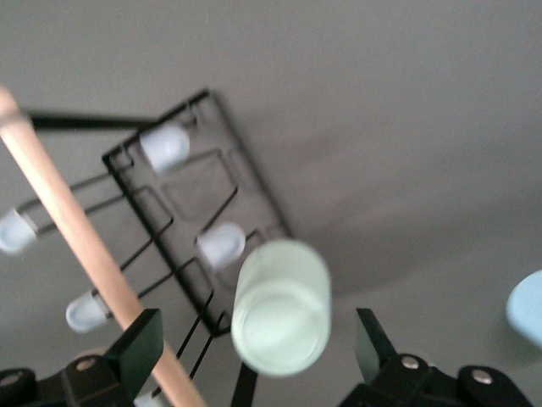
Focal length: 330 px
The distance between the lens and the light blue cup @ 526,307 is 12.7in.
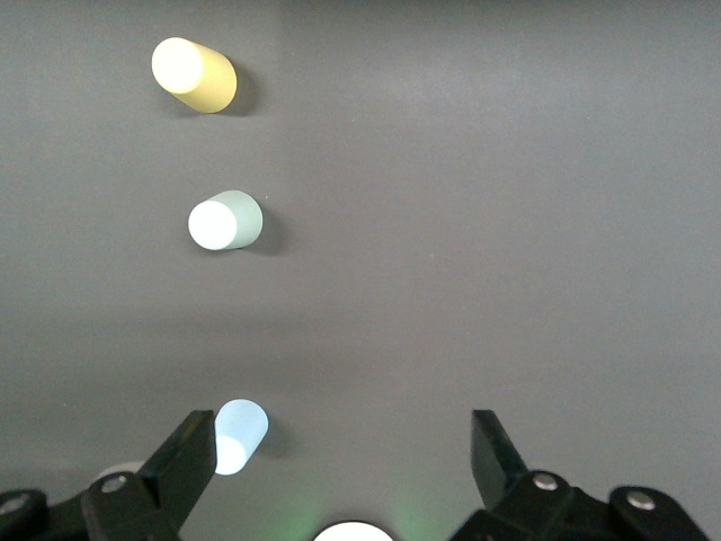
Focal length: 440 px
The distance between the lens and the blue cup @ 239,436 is 22.3in.
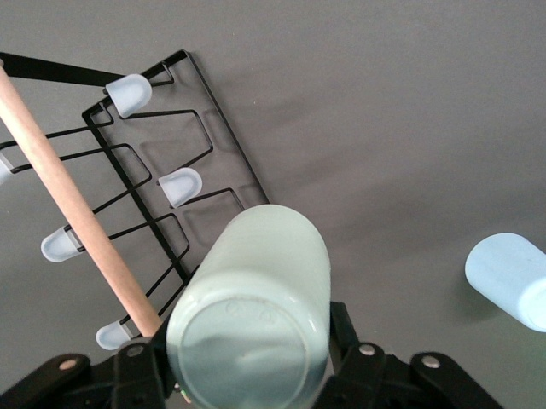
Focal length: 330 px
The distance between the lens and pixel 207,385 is 4.6in.
